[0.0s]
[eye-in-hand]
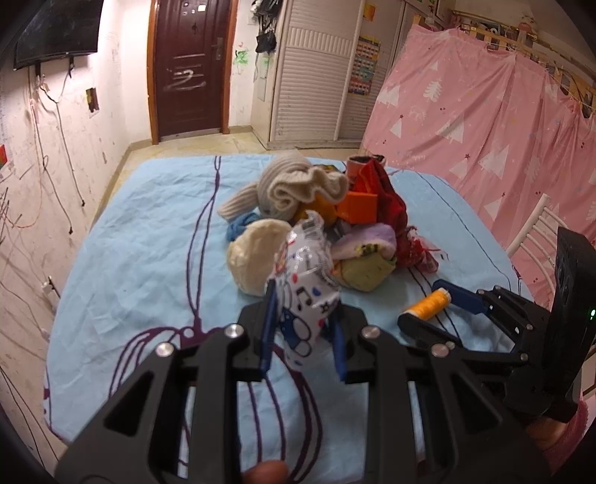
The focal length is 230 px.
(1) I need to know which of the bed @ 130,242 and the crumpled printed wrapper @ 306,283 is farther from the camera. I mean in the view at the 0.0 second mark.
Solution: bed
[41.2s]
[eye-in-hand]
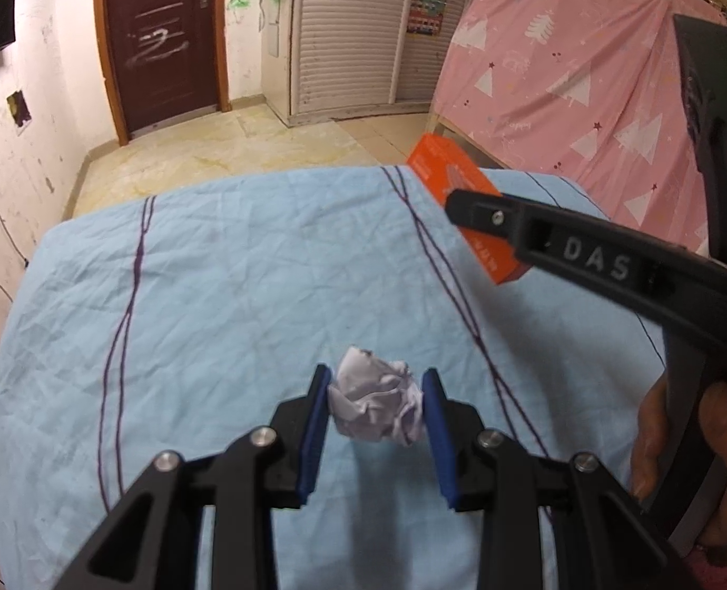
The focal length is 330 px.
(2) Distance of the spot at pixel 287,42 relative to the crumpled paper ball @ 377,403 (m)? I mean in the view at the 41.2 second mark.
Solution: 2.01
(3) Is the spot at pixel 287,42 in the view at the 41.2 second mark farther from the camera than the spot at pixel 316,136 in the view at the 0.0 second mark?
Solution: nope
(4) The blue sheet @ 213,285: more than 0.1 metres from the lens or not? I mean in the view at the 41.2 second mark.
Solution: yep
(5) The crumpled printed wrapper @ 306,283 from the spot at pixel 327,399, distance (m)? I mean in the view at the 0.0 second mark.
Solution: 0.09
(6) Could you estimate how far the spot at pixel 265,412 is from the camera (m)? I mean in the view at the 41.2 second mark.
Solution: 0.14
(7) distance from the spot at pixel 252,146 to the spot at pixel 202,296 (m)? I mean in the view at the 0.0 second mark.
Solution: 2.23
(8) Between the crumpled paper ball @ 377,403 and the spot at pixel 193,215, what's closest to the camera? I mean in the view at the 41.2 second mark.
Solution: crumpled paper ball @ 377,403
